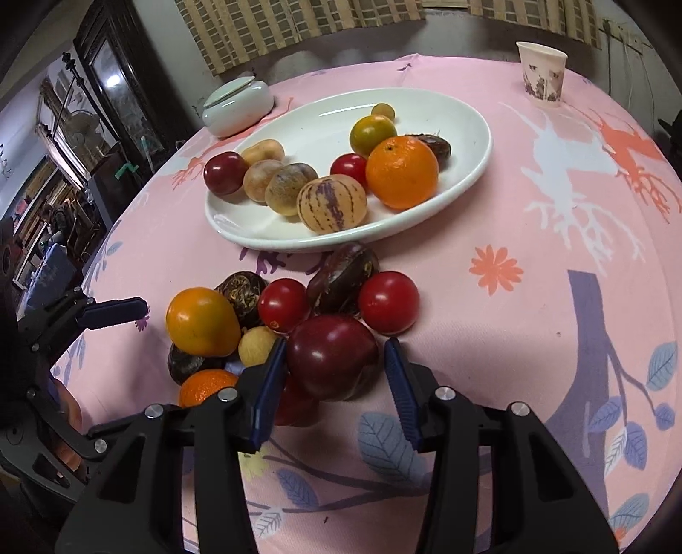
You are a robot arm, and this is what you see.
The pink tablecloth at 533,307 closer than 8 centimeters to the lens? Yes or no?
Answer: no
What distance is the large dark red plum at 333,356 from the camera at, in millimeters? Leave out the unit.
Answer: 100
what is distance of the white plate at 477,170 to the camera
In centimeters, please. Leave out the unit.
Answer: 12.8
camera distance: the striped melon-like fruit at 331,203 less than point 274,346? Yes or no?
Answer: no
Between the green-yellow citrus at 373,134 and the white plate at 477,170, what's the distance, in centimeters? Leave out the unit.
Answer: 8.9
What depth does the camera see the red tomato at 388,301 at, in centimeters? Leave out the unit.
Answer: 11.5
